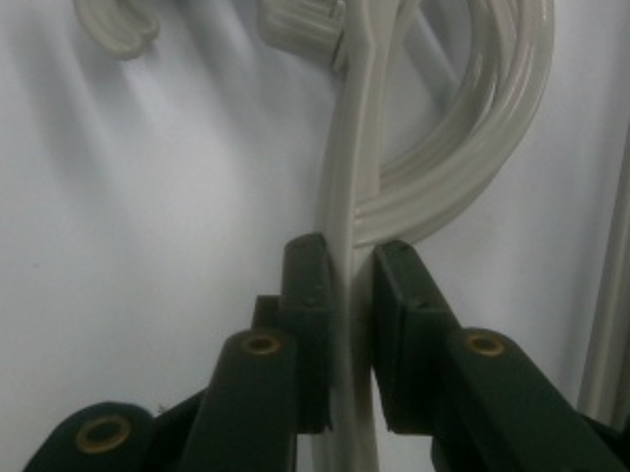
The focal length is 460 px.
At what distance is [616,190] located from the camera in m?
0.160

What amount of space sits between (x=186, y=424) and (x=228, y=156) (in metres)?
0.098

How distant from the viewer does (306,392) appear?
7.3 cm

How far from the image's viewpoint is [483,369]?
6.3 cm

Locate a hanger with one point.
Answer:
[352, 251]

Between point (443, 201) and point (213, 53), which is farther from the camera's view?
point (213, 53)

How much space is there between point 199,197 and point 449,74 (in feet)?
0.317

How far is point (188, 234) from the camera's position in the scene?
5.44 inches

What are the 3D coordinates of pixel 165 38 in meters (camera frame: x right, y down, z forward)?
(-0.050, -0.066, 0.152)

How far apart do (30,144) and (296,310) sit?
11.5 centimetres

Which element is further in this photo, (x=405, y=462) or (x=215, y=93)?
(x=215, y=93)

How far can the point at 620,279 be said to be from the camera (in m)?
0.137

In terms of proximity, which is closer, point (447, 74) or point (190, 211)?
point (190, 211)

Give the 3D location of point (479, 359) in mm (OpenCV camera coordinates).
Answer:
(23, 17, 65)

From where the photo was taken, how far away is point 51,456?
5.1 centimetres

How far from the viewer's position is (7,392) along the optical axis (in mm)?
122

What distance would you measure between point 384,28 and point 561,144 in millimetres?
90

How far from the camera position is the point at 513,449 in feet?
0.163
